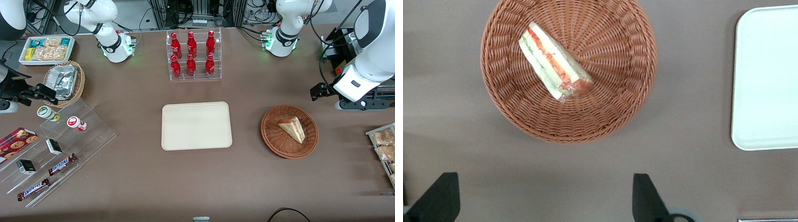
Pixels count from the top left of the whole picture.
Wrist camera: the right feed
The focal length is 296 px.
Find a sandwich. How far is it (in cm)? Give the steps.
Location: (553, 62)
Edge pixels: (538, 75), (565, 50)
Size in pixels = √((565 − 538)² + (75 − 50)²) = 37 px
Actual size ≈ 5.7 cm
Depth = focal length × actual size ÷ size in pixels = 296 × 5.7 ÷ 37 = 45.6 cm
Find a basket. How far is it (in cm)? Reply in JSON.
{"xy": [503, 17], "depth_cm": 48.6}
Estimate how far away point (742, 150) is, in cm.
56.4
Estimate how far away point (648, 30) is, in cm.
46.8
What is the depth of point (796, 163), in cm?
57.0
